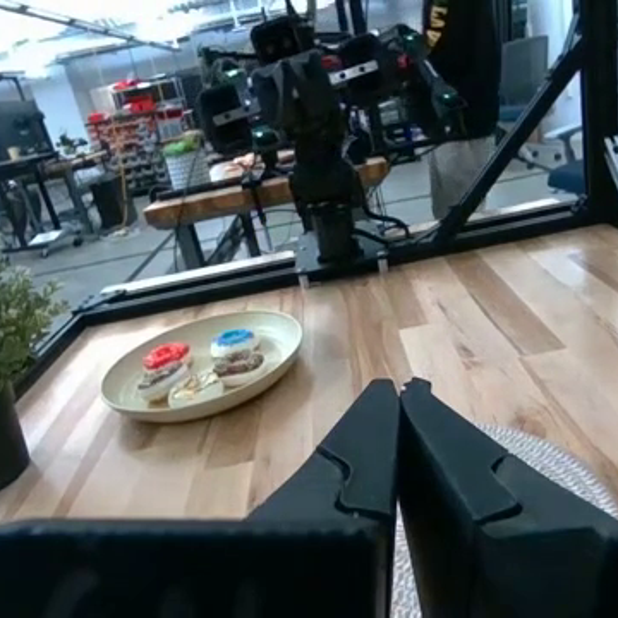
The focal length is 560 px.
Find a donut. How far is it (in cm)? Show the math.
Position in the image: (236, 340)
Edges: (211, 346), (257, 337)
Span in pixels = sqrt((257 - 211)**2 + (346 - 337)**2) = 47 px
Real span ~ 5.0 cm
Depth = focal length * real span / span in pixels = 560 * 5.0 / 47 = 59.6 cm
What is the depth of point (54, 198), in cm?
412.2
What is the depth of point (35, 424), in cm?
54.5
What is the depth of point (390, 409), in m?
0.091
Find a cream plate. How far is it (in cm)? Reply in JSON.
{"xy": [277, 328], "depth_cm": 61.4}
